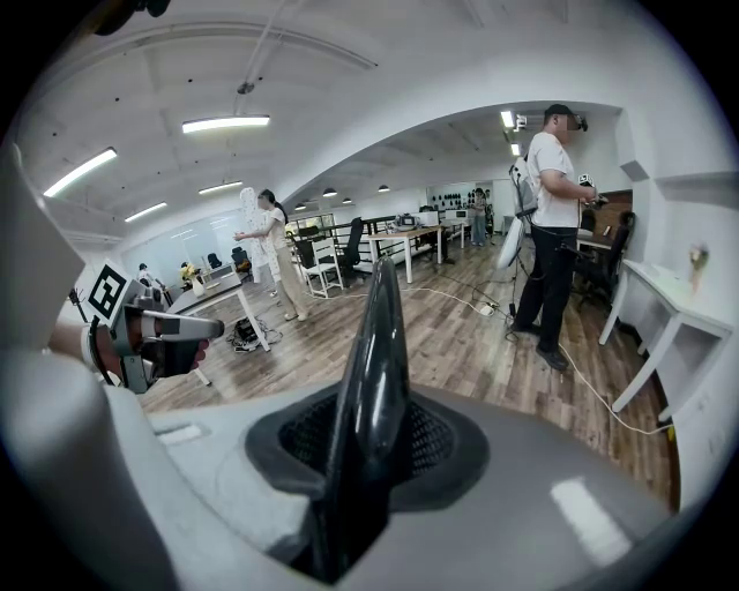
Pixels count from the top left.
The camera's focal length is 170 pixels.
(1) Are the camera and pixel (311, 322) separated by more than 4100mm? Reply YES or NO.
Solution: NO
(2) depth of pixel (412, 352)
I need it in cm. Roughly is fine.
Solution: Around 139cm.
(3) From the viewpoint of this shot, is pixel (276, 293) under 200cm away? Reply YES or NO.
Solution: NO
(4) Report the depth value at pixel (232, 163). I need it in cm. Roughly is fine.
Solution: 373cm or so.
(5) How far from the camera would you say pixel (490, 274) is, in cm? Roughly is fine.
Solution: Its depth is about 258cm.
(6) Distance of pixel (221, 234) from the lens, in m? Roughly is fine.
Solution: Approximately 4.61m.
